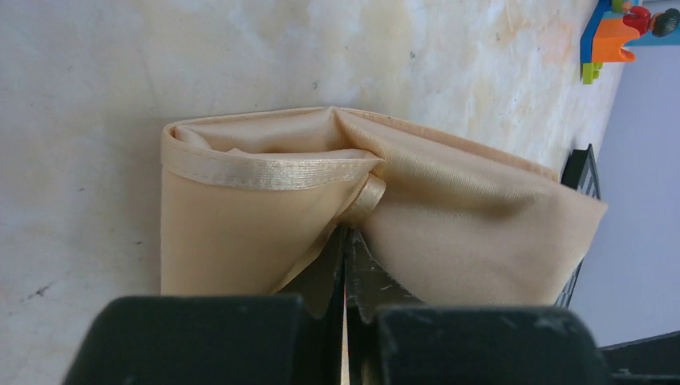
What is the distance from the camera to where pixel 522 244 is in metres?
0.140

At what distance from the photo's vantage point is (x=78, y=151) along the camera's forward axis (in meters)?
0.083

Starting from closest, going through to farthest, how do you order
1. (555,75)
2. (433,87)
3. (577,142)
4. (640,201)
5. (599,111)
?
(433,87), (555,75), (577,142), (599,111), (640,201)

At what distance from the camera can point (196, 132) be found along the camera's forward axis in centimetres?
9.8

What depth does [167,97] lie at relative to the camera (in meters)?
0.095

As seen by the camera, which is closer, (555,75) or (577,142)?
(555,75)

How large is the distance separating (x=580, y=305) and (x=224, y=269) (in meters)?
0.820

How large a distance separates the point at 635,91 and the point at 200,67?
830 mm

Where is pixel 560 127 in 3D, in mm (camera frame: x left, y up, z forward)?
(-253, 77, 403)

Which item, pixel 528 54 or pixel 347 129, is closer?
pixel 347 129

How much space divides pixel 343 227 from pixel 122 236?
73mm

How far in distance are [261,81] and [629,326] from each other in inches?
32.86

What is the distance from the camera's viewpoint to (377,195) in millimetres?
132

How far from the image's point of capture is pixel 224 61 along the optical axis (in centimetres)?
10.4

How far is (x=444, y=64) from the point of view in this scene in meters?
0.191

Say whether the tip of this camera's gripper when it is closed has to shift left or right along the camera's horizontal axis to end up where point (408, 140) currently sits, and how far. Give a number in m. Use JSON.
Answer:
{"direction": "right", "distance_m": 0.024}

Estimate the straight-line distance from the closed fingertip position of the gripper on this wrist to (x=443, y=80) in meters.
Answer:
0.108

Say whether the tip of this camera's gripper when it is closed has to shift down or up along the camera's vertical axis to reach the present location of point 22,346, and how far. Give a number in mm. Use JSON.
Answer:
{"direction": "down", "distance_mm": 19}

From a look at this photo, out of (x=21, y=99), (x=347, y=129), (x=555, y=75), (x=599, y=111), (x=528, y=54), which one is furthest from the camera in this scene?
(x=599, y=111)

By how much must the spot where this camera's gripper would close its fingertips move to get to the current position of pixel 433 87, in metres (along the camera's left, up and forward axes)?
(-0.048, 0.076, 0.039)

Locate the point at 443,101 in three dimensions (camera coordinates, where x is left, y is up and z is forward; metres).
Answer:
(-0.056, 0.052, 0.199)

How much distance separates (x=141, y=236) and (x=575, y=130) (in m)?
0.519

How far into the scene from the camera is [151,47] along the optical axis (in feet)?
0.292

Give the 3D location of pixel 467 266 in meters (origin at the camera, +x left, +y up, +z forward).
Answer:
(-0.049, -0.030, 0.138)

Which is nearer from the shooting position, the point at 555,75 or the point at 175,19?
the point at 175,19

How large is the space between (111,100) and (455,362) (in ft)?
0.314

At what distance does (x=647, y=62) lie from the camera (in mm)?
645
